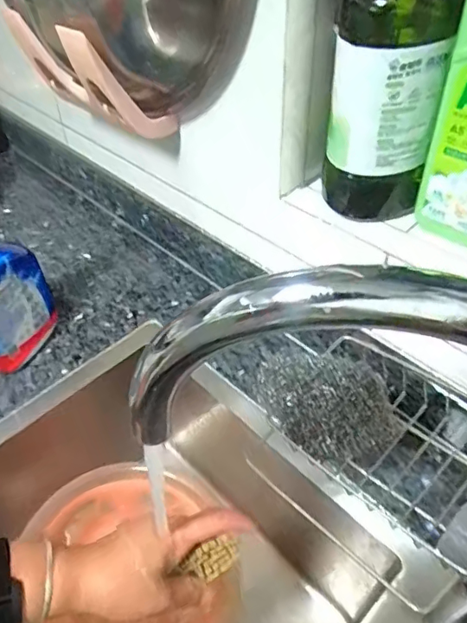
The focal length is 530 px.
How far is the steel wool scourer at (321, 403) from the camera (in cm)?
41.0
